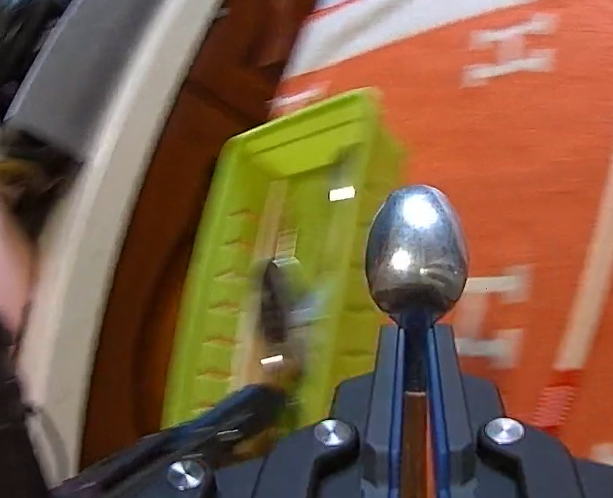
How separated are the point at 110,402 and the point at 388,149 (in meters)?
0.310

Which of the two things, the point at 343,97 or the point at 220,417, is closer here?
the point at 220,417

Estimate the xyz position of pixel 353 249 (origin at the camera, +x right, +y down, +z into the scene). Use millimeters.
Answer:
(20, 0, 205)

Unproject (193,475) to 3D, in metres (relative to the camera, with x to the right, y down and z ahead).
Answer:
(-0.021, 0.039, 0.075)

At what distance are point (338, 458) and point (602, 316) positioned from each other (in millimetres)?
131

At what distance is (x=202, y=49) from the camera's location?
0.450m

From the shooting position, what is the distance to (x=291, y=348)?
238 millimetres

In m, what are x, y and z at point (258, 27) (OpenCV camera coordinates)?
(-0.065, -0.252, 0.507)

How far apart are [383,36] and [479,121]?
0.416 ft

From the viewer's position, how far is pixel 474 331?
7.61 inches

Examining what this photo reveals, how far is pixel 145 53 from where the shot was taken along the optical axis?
16.18 inches

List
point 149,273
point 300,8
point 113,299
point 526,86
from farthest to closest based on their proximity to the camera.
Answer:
1. point 300,8
2. point 149,273
3. point 113,299
4. point 526,86

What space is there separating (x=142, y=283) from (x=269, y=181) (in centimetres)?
16.6

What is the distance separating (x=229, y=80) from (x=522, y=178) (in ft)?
1.195

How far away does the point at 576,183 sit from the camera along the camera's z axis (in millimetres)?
178

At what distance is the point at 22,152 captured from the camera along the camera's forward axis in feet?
1.372

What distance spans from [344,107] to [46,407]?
30.5 cm

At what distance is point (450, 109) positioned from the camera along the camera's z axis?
0.244 metres

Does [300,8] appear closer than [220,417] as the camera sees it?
No

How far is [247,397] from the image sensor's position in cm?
22.7

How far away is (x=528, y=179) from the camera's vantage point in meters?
0.196

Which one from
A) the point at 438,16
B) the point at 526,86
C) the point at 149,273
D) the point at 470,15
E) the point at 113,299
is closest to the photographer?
the point at 526,86

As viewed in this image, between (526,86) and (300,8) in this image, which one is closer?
(526,86)
